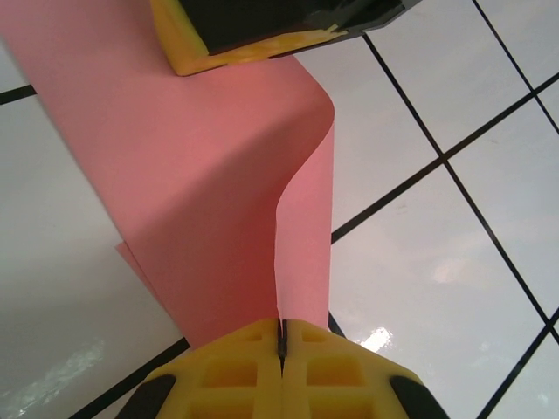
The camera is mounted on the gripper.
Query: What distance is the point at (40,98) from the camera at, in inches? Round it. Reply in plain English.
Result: The depth of the point at (40,98) is 5 inches.
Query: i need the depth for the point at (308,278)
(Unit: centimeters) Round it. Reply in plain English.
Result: The point at (308,278) lies at roughly 13 centimeters from the camera.
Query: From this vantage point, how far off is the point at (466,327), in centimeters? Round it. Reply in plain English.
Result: The point at (466,327) appears at a camera distance of 16 centimeters.
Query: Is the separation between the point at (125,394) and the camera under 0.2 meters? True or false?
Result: True
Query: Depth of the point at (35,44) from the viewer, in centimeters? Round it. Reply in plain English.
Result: The depth of the point at (35,44) is 12 centimeters.
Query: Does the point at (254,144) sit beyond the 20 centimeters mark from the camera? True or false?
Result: False
